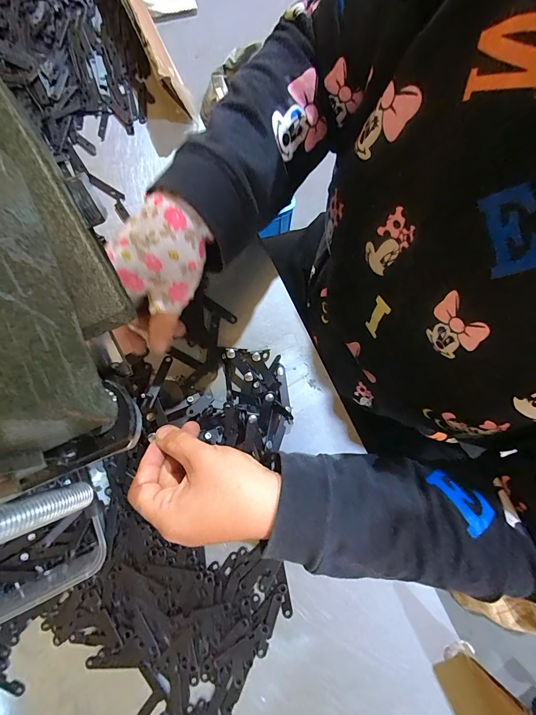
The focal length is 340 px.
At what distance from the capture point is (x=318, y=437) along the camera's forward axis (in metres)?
0.322

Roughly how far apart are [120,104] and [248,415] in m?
0.392

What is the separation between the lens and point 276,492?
229 mm

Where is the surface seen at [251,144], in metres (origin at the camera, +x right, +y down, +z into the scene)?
(-0.013, -0.163, 0.261)

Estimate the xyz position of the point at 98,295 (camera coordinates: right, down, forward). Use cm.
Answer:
(-8.5, -3.1, 17.2)

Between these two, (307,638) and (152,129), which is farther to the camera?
(152,129)

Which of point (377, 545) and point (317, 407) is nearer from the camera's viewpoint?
point (377, 545)

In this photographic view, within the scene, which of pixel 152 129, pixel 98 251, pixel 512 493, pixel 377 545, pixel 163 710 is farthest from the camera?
pixel 152 129

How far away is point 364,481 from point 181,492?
131 millimetres

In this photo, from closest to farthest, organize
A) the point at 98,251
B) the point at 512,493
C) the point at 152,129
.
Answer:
1. the point at 98,251
2. the point at 512,493
3. the point at 152,129

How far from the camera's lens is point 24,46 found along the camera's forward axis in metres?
0.404

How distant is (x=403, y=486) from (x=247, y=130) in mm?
292

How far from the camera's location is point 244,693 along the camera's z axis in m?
0.282

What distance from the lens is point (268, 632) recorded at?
0.290m

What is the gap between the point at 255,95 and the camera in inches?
10.44

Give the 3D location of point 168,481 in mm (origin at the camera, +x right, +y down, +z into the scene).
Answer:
(-77, 96, 263)

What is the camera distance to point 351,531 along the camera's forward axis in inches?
8.85

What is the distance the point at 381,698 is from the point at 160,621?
0.196 meters

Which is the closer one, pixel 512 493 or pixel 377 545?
pixel 377 545

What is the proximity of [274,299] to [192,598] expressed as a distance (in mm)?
278

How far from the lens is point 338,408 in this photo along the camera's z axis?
328 millimetres

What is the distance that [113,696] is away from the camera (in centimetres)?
28.2

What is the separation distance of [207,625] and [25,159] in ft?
1.127
